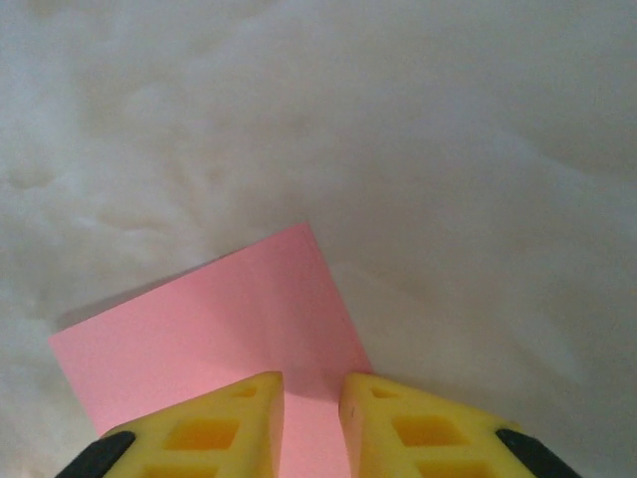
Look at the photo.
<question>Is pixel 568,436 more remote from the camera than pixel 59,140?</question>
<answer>No.</answer>
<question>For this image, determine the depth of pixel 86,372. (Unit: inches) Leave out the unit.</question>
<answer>5.1</answer>
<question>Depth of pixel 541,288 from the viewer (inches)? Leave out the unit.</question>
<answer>2.8</answer>
